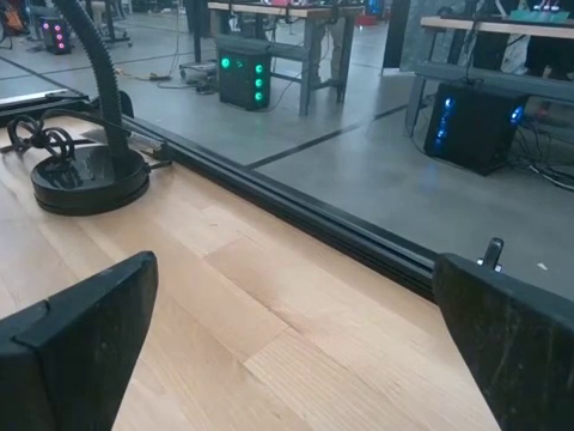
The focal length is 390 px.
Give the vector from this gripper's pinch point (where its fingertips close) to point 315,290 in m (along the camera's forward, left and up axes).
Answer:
(0.215, -0.021, -0.043)

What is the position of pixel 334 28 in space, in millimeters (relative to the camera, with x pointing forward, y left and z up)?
(3561, -422, 1701)

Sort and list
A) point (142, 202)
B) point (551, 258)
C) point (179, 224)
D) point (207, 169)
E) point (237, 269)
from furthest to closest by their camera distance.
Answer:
point (551, 258) → point (207, 169) → point (142, 202) → point (179, 224) → point (237, 269)

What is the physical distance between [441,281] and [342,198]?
2039mm

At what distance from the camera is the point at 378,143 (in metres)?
2.835

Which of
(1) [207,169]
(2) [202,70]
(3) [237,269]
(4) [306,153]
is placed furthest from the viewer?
(2) [202,70]

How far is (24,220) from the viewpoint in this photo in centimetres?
38.6

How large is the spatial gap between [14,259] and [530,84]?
2.535 metres

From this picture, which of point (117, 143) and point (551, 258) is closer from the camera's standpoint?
point (117, 143)

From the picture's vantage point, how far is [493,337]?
8.6 cm

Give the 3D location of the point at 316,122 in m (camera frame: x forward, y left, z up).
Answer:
(3.188, -0.231, 0.754)

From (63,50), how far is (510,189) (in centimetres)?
527.6

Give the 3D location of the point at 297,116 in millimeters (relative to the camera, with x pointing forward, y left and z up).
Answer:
(3298, -79, 833)

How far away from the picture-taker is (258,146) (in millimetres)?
2693

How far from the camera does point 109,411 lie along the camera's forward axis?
8.7cm

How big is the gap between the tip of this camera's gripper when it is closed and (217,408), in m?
0.158

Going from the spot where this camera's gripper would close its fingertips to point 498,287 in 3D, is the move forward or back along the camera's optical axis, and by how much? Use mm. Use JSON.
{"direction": "back", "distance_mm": 25}

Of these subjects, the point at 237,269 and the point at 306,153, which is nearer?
the point at 237,269

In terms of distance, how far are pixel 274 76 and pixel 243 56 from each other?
47.5cm

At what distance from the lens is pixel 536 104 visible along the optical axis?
2712mm

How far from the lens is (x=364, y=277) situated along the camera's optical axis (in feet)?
1.129

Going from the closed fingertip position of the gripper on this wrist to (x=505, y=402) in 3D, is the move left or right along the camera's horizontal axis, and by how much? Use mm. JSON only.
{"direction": "right", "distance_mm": 44}

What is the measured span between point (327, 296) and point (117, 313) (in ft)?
0.816

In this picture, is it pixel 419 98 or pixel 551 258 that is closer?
pixel 551 258

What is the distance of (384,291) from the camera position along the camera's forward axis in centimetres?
32.9

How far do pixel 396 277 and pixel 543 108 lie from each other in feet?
9.660

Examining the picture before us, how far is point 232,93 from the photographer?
3501 mm
